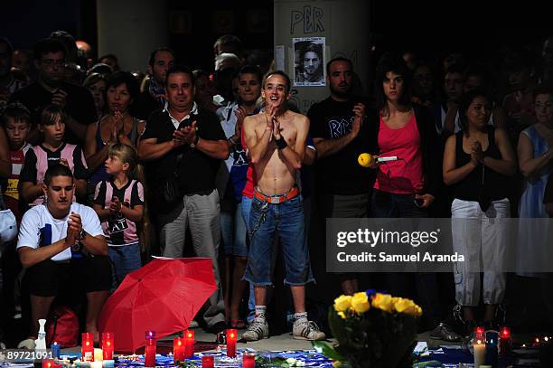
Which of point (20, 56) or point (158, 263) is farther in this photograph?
point (20, 56)

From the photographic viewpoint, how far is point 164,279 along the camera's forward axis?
1380 centimetres

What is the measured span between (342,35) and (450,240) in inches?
81.9

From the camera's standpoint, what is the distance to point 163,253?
49.7 feet

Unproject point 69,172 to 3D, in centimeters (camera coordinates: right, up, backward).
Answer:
(-151, 9, -1415)

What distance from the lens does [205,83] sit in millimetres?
16477

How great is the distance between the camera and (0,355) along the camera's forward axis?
13135 mm

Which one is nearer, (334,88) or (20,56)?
(334,88)

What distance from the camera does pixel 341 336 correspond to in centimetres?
1008

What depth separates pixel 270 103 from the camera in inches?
575

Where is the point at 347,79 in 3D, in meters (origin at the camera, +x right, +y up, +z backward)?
(0.56, 0.82, -15.22)

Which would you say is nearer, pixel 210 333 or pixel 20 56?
pixel 210 333

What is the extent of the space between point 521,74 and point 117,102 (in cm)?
331

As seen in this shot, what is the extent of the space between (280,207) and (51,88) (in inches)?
94.0

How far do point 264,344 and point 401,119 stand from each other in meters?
2.07

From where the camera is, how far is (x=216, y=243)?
15.1 metres

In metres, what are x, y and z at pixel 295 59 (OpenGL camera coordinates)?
(0.15, 1.04, -16.15)

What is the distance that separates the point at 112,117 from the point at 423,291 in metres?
2.85

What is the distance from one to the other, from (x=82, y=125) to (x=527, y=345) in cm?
424

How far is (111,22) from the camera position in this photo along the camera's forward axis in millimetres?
23111

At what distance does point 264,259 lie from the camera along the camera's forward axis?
48.5 feet
